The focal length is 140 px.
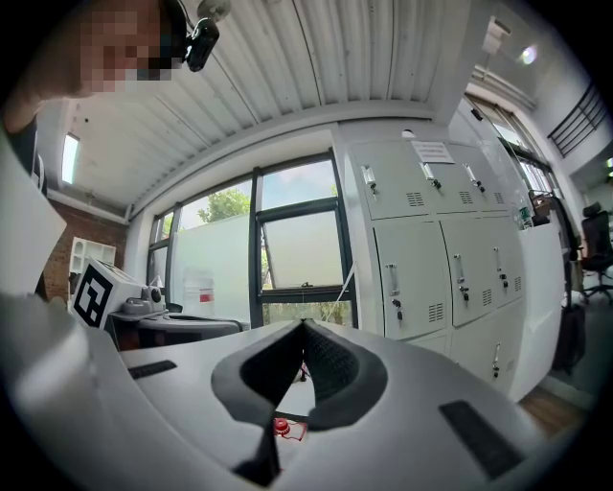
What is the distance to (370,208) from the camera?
0.53 metres

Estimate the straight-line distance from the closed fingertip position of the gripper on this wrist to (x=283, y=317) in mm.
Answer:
1422

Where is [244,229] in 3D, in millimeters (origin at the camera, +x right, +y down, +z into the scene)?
(-700, -204, 1570)

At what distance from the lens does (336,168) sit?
134.6cm

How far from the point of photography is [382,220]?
0.51 meters

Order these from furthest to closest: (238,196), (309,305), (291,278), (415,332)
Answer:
(238,196) > (291,278) > (309,305) > (415,332)

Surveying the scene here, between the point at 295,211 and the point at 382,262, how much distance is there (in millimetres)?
1065

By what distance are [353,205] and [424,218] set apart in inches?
13.52

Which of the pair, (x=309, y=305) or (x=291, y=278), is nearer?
(x=309, y=305)

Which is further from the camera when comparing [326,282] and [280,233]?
[280,233]

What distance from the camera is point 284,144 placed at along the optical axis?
1.35m

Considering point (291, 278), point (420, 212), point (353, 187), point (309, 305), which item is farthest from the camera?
point (291, 278)

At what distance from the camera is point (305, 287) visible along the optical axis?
1.41m

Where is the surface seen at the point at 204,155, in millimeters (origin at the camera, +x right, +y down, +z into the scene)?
(-1295, -1170, 1436)

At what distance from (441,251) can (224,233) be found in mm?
1947

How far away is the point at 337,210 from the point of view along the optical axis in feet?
4.22

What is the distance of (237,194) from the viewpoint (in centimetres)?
171.3

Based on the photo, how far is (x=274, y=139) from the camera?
1.32 meters

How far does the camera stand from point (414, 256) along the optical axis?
17.74 inches

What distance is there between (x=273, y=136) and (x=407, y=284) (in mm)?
1759

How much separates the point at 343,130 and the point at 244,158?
1.13 m

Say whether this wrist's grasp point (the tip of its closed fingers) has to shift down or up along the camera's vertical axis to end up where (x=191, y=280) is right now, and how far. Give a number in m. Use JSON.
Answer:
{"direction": "down", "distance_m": 0.190}

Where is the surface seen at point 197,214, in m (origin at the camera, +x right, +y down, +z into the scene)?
(-1.636, -0.502, 1.860)

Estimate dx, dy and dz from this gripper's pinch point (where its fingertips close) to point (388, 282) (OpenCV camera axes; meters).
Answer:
(0.291, 0.067, 0.347)

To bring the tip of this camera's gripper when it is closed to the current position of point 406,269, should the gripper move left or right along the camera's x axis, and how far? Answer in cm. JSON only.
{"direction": "right", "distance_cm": 36.1}

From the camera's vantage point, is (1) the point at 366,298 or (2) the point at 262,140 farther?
(2) the point at 262,140

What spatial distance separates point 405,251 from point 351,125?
145.2 cm
